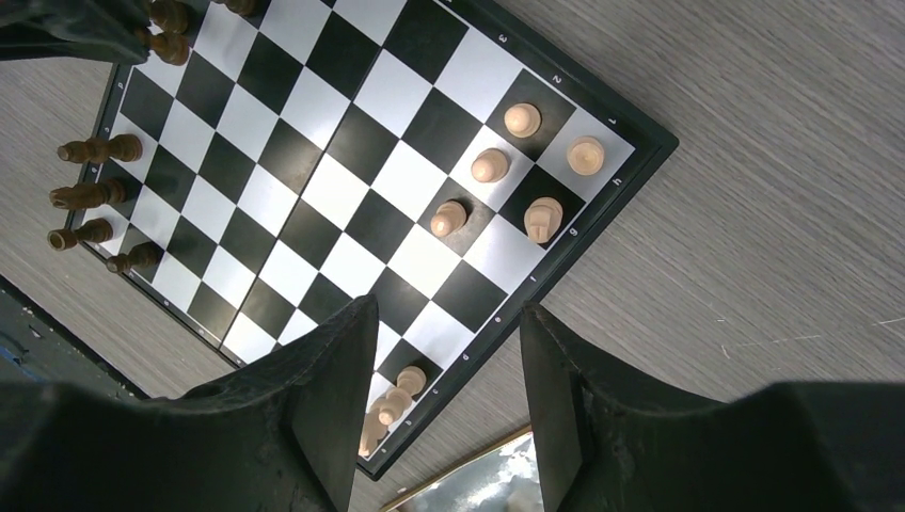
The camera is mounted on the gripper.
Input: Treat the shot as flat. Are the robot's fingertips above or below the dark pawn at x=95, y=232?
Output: The robot's fingertips appear below the dark pawn at x=95, y=232 in the shot.
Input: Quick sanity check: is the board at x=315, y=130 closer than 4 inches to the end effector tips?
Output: nope
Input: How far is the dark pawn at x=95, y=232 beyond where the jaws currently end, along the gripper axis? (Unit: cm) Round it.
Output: About 12 centimetres, forward only.
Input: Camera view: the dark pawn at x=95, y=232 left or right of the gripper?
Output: Left, as far as I can tell.
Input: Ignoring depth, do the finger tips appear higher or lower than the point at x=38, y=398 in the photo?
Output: The finger tips are higher in the photo.
